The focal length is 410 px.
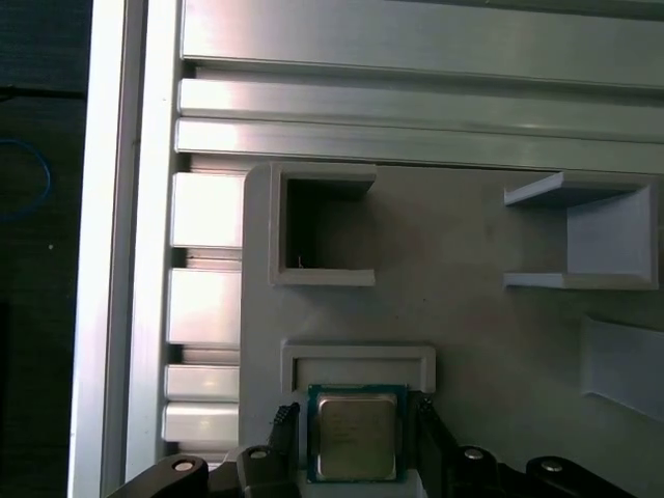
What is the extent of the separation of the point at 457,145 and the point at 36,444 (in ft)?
3.913

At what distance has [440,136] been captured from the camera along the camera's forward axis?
0.573ft

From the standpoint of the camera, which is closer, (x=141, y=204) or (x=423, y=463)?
(x=423, y=463)

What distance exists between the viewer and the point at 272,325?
0.162 meters

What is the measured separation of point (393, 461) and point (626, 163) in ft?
0.527

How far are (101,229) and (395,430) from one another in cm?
14.0

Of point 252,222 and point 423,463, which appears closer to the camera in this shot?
point 423,463

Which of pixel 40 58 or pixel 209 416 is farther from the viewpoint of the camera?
pixel 40 58

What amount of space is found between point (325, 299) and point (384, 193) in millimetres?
49

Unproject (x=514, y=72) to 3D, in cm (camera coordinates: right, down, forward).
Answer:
(7.9, -7.9, 17.7)

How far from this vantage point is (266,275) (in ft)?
0.533

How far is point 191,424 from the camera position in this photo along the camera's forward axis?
0.547 feet

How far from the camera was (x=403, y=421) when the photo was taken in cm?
15.1

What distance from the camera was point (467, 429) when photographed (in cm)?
16.5

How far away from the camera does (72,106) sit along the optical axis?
1.001 m

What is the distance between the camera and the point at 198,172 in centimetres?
17.2

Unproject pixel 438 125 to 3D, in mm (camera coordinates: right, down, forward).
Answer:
(45, -55, 175)

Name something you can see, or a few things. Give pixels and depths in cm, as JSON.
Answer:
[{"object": "cpu", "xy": [355, 437], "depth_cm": 14.9}]
